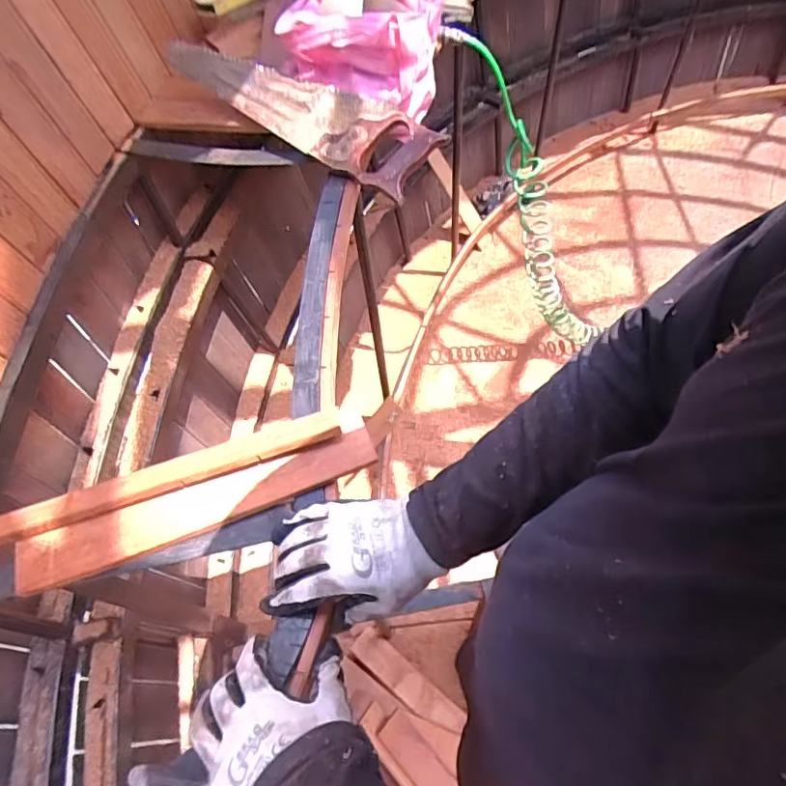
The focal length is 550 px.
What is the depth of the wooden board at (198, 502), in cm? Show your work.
Endpoints: (13, 574), (371, 438)
True span ≈ 35.3 cm
Apparent span = √((371 − 13)² + (574 − 438)²) = 383 px
Depth = focal length × true span ÷ apparent span = 550 × 35.3 ÷ 383 = 50.7 cm
